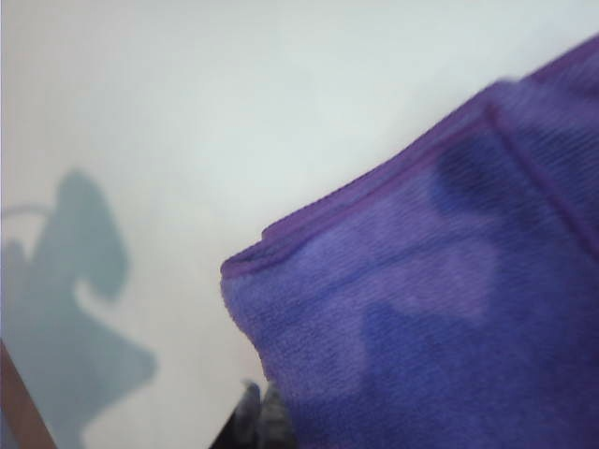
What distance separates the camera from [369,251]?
169 mm

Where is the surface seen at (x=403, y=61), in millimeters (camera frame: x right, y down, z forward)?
(42, -69, 182)

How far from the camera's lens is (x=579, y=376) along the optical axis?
138 mm

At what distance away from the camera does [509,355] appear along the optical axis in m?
0.150

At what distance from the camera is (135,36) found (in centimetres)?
24.8

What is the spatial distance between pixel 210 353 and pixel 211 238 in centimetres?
5.8

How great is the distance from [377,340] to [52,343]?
21.1 cm

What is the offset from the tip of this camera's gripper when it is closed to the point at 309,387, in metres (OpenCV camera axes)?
(0.011, 0.027, 0.070)

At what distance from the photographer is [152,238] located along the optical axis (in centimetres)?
23.6

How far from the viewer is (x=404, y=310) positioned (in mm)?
164

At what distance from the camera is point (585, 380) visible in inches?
5.42

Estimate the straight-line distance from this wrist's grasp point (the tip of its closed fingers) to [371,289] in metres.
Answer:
0.080

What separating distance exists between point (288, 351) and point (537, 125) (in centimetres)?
12.0

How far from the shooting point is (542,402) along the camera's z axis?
143 mm

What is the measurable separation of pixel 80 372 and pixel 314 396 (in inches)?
6.48

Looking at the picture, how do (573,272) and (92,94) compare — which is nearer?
(573,272)

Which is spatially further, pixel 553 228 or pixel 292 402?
pixel 292 402

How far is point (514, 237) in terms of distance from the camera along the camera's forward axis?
0.489ft

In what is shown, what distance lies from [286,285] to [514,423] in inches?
3.68

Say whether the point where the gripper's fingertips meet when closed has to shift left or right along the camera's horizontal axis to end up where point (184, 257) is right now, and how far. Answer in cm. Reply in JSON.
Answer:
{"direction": "left", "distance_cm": 5.5}

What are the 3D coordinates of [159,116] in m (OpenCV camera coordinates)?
(-0.081, -0.060, 0.238)

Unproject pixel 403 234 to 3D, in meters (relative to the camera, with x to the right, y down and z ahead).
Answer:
(0.038, 0.004, 0.165)

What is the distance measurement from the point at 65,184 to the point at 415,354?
0.231 m

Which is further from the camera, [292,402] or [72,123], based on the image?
[72,123]

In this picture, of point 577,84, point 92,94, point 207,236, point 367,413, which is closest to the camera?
point 577,84

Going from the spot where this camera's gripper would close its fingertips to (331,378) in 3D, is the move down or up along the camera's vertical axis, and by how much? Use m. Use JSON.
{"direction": "down", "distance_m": 0.023}

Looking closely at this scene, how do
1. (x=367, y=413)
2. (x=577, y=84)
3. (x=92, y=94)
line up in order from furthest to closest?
(x=92, y=94) → (x=367, y=413) → (x=577, y=84)
